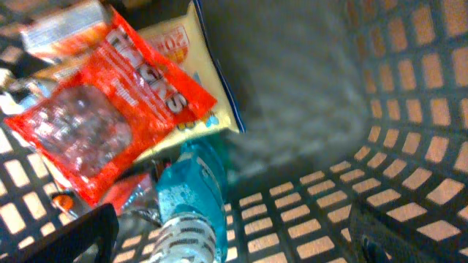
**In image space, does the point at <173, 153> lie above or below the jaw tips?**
Above

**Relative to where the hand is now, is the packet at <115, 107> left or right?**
Left

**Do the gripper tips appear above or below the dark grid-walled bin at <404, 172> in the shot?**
Below

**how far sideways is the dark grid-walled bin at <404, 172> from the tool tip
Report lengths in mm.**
146 millimeters right

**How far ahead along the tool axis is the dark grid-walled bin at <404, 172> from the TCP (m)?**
0.096 meters

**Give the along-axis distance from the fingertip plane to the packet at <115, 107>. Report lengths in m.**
0.123 meters

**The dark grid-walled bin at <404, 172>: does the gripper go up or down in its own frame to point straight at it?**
Down

